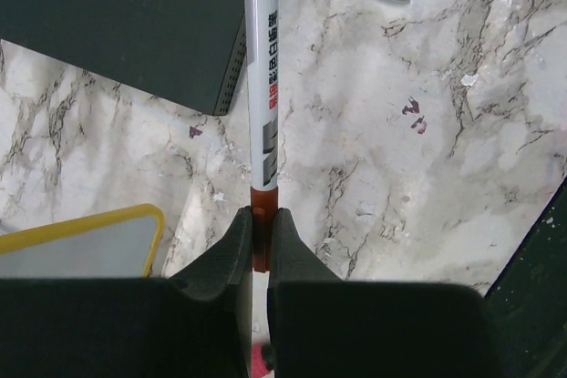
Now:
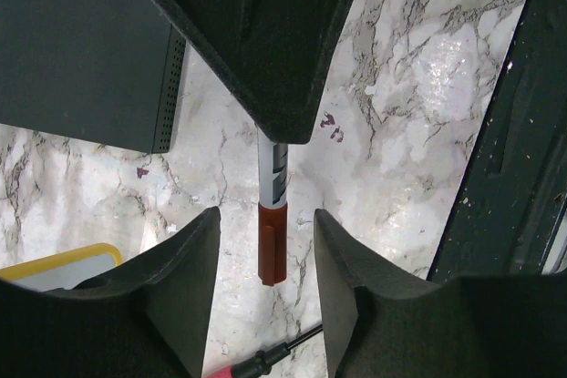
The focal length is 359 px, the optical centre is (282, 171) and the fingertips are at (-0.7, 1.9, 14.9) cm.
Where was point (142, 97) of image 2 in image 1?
[210, 50]
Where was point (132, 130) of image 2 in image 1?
[195, 87]
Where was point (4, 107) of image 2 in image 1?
[57, 40]
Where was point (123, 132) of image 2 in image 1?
[185, 88]
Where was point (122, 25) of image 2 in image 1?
out of view
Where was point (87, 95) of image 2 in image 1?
[149, 39]
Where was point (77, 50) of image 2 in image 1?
out of view
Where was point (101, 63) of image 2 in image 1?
[169, 4]
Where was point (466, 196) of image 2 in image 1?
[551, 215]
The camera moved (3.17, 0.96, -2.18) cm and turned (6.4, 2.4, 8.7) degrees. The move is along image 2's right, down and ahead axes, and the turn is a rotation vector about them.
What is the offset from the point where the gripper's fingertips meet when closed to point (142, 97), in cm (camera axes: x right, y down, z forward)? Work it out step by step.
Match in image 1: (210, 50)
Lens distortion: small
With the camera's turn undone = (210, 50) rotated by (-6.4, -2.4, -8.7) degrees = (182, 105)
Disparity in x = 182 - 142 = 40 px
Pixels from centre = 182 - 282 = -100 px
Depth = (focal length * move right - pixels from centre * move ahead) / disparity = (359 * 3.17 - (-100) * (-2.18)) / 40 = (1138.03 - 218) / 40 = 920.03 / 40 = 23.0 cm
Right of the camera ~ -9.1 cm
Down from the camera ~ -4.9 cm
From the fingertips = (right, down, depth) - fingertips = (-9.1, -4.9, 23.0) - (-0.7, 1.9, 14.9) = (-8.4, -6.8, 8.1) cm
Between the fingers? no
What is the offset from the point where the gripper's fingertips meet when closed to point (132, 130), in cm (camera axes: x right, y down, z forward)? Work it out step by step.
Match in image 1: (195, 87)
Lens distortion: small
With the camera's turn undone = (195, 87) rotated by (-6.4, -2.4, -8.7) degrees = (172, 143)
Disparity in x = 172 - 132 = 40 px
Pixels from centre = 172 - 282 = -110 px
Depth = (focal length * move right - pixels from centre * move ahead) / disparity = (359 * 3.17 - (-110) * (-2.18)) / 40 = (1138.03 - 239.8) / 40 = 898.23 / 40 = 22.5 cm
Right of the camera = (x - centre x) * depth / focal length = (132 - 282) * 22.5 / 359 = -9.4 cm
Down from the camera = (y - centre y) * depth / focal length = (130 - 171) * 22.5 / 359 = -2.6 cm
From the fingertips = (right, down, depth) - fingertips = (-9.4, -2.6, 22.5) - (-0.7, 1.9, 14.9) = (-8.7, -4.5, 7.6) cm
Between the fingers? no
